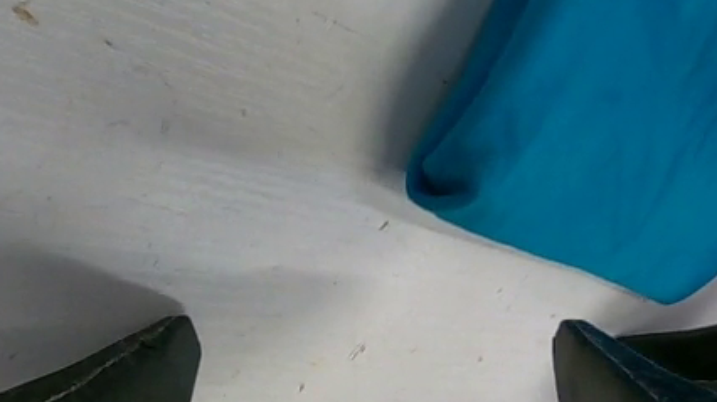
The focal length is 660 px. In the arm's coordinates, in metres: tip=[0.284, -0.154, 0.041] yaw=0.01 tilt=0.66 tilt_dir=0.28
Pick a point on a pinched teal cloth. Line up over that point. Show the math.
Pinched teal cloth: at (701, 0)
Spot straight below the gripper: (310, 270)
Error right in the image ≈ 0.110 m
Error up in the image ≈ 0.050 m
Image right, in the arm's axes = (cos(yaw), sin(yaw)) = (cos(0.01), sin(0.01)) = (1.000, 0.010)
Image up, in the arm's axes = (-sin(yaw), cos(yaw)) = (-0.010, 1.000)
Move = error right · image right + error up · image up = 0.110 · (1.000, 0.010) + 0.050 · (-0.010, 1.000) = (0.110, 0.051) m
Goal = tip + move = (0.284, -0.154) + (0.110, 0.051) = (0.394, -0.103) m
Distance to move = √(0.110² + 0.051²) = 0.121 m
Lined up already (within 0.02 m)? 0.121 ≥ 0.02, so no
